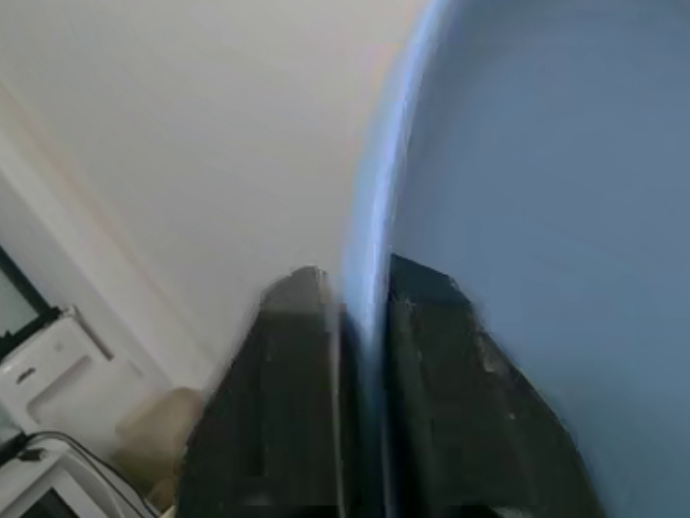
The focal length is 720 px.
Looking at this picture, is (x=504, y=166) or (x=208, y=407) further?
(x=504, y=166)

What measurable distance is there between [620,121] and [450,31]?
0.057m

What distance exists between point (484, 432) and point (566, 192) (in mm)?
86

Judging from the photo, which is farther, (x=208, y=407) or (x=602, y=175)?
(x=602, y=175)

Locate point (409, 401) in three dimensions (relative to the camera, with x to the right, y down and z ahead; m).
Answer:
(0.006, 0.014, 0.070)

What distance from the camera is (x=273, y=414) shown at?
67mm

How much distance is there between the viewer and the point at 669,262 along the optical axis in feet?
0.534

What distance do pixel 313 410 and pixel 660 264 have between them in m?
0.118

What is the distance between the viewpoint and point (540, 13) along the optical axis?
0.134 metres

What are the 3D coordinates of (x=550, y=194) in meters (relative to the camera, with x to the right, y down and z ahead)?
(0.039, -0.012, 0.139)

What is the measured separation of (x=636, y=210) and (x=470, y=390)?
0.102 metres

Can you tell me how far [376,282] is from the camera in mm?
81

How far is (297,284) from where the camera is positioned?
0.085m

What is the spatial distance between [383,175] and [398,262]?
10mm

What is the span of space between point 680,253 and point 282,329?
122 millimetres

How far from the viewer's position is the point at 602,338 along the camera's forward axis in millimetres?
147

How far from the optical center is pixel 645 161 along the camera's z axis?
0.159 meters

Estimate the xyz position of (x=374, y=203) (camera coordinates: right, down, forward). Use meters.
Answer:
(0.003, -0.007, 0.085)

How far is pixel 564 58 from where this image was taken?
14.2 cm

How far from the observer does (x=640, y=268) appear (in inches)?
6.14

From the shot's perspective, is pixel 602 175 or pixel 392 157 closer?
pixel 392 157
